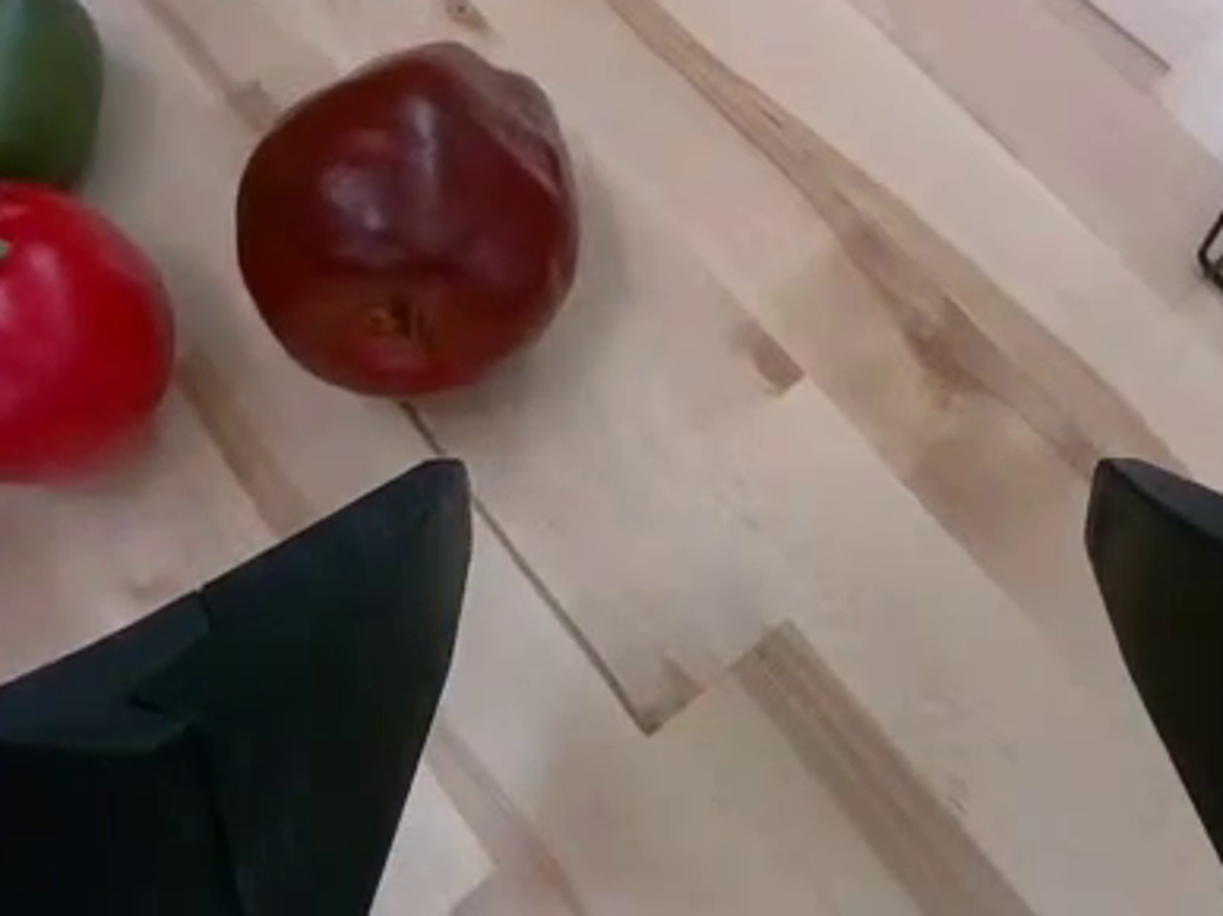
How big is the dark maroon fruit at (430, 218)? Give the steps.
Actual size ≈ 7.7 cm
Endpoints: (256, 306), (565, 152)
Size in the image = sqrt((565 - 256)^2 + (306 - 152)^2) = 345 px
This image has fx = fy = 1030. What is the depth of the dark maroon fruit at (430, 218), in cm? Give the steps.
Depth = focal length * actual size / size in the image = 1030 * 7.7 / 345 = 23.0 cm
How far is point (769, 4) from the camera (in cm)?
30.9
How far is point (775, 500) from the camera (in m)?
0.26
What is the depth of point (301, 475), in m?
0.26
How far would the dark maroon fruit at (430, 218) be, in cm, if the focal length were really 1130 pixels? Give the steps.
Depth = focal length * actual size / size in the image = 1130 * 7.7 / 345 = 25.2 cm
